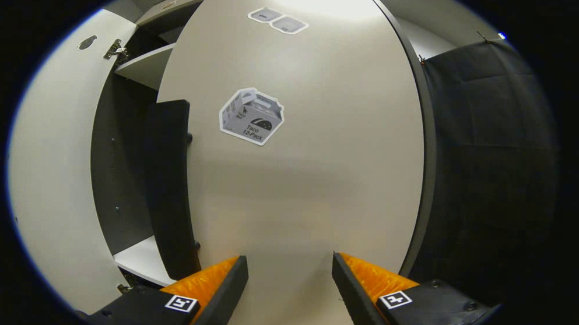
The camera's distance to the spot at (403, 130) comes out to 14.6 centimeters.
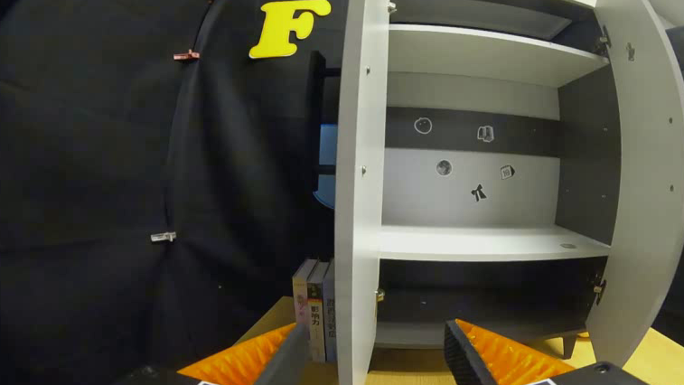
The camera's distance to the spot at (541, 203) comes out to 66.3 centimeters.
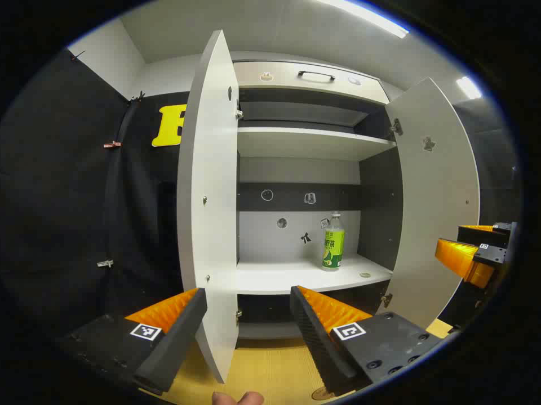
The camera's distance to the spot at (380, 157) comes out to 54.7 centimeters.
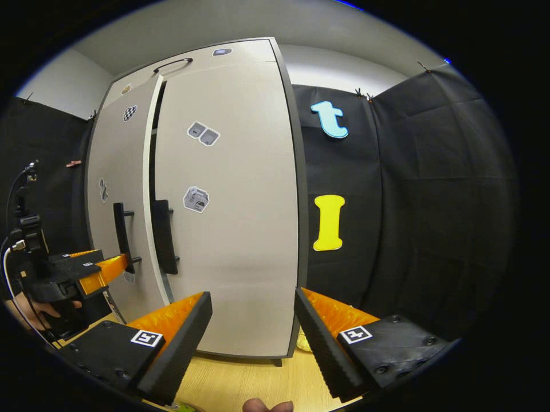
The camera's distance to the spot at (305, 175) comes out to 29.7 centimeters.
